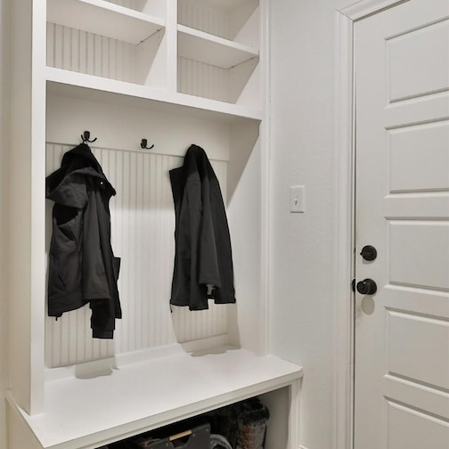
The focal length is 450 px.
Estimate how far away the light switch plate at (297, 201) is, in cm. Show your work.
Edge pixels: (297, 186), (297, 213)
Real size: about 13.8 cm
Size in pixels = 213 - 186 = 27 px
Distance = focal length * real size / size in pixels = 450 * 13.8 / 27 = 230.0 cm
